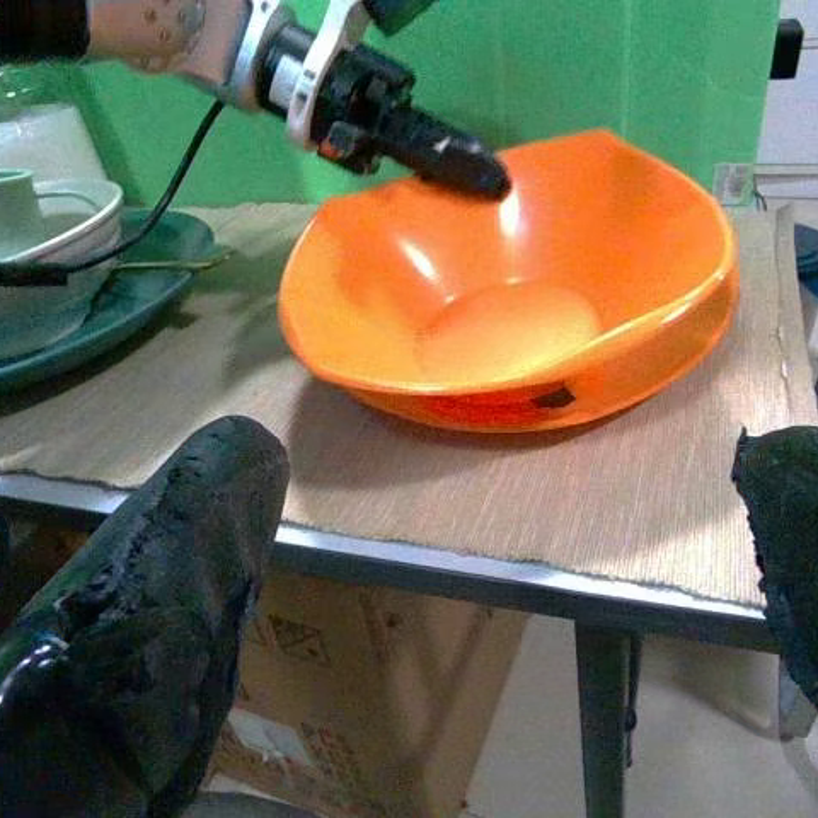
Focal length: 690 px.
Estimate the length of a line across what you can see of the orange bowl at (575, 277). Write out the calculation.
Real size ≈ 19.2 cm
Edges: (299, 355), (732, 233)
Size in the image = √((732 - 299)² + (355 - 233)²) = 450 px
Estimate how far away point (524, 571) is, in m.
0.237
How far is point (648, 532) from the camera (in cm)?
24.4
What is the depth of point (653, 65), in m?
0.441
